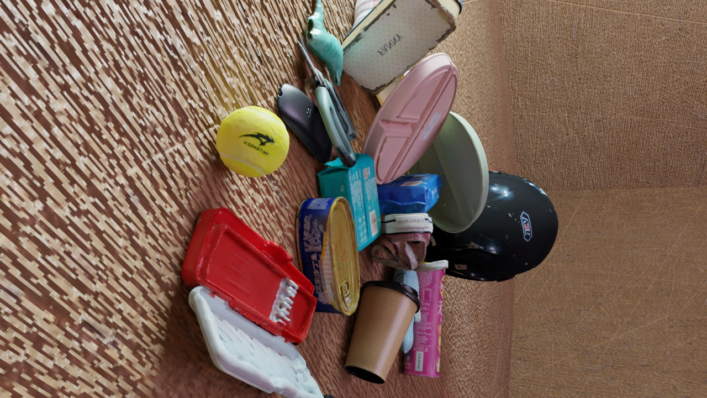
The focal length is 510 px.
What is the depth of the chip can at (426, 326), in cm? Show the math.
Edge pixels: (429, 262), (421, 375)
Real size parallel to the image plane ≈ 21.8 cm
Size in the image = √((429 − 421)² + (375 − 262)²) = 113 px
Distance from the camera = focal length × real size / size in the image = 510 × 21.8 / 113 = 98.4 cm
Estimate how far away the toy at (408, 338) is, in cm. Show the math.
Edge pixels: (397, 270), (407, 353)
Real size parallel to the image plane ≈ 14.7 cm
Size in the image = √((407 − 397)² + (353 − 270)²) = 84 px
Distance from the camera = focal length × real size / size in the image = 510 × 14.7 / 84 = 89.2 cm
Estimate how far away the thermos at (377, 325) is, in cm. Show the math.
Edge pixels: (394, 281), (372, 382)
Real size parallel to the image plane ≈ 15.1 cm
Size in the image = √((394 − 372)² + (382 − 281)²) = 103 px
Distance from the camera = focal length × real size / size in the image = 510 × 15.1 / 103 = 74.8 cm
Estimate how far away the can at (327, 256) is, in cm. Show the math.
Edge pixels: (324, 198), (332, 312)
Real size parallel to the image plane ≈ 14.1 cm
Size in the image = √((332 − 324)² + (312 − 198)²) = 114 px
Distance from the camera = focal length × real size / size in the image = 510 × 14.1 / 114 = 63.1 cm
